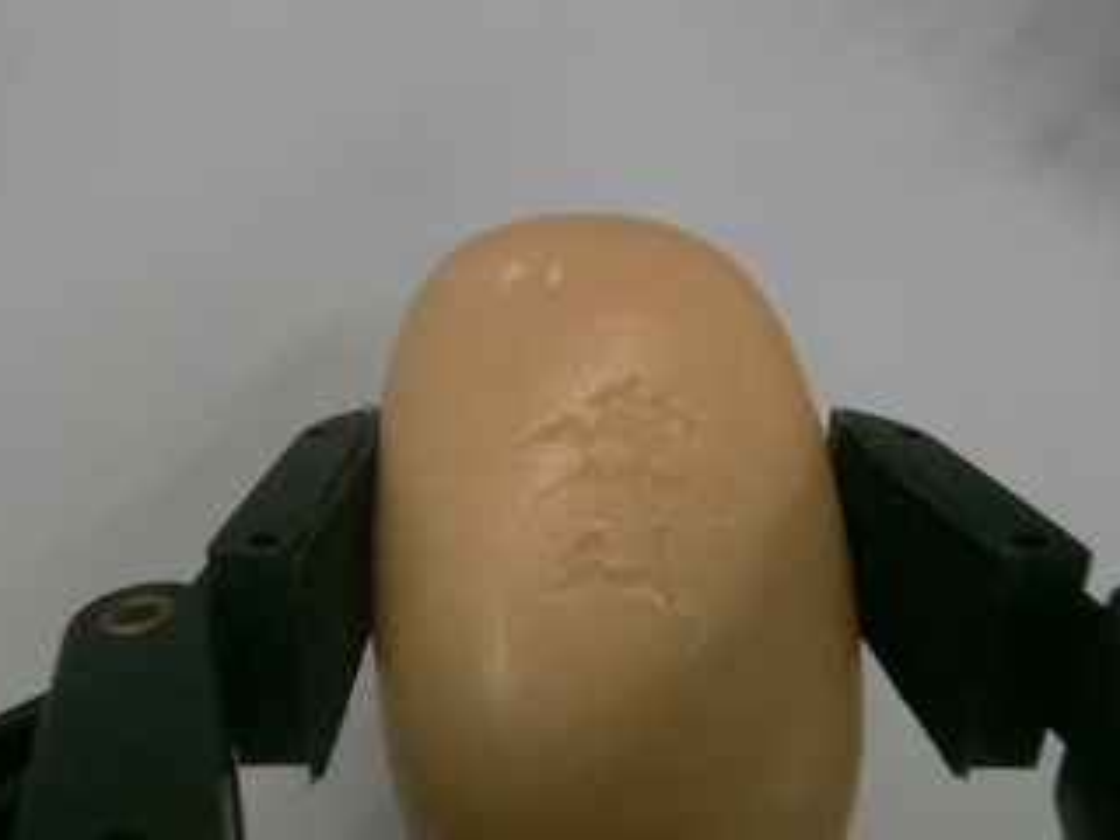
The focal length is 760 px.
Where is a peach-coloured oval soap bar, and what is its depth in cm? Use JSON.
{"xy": [621, 635], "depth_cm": 7.2}
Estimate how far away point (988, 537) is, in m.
0.07
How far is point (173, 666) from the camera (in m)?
0.06
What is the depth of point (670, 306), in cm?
8.7
